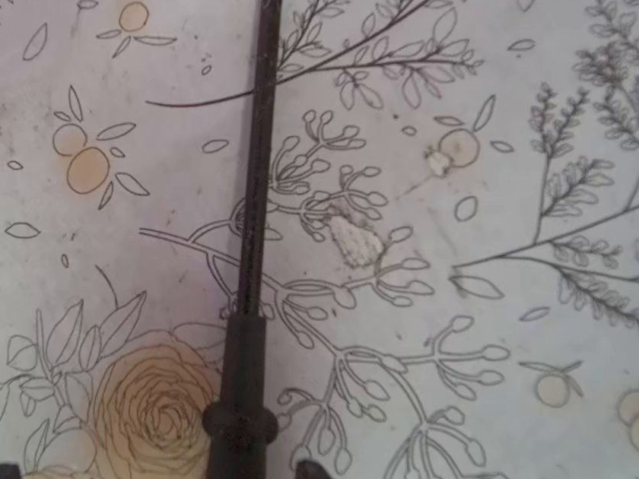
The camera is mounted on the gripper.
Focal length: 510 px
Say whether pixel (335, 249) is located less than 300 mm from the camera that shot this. Yes
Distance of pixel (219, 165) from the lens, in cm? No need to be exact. Close to 13 cm.
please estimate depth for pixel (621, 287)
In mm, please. I'd say 141 mm.
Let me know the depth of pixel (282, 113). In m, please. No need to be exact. Estimated at 0.13 m.
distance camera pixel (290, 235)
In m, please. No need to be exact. Close to 0.13 m.
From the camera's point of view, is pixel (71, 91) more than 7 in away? No
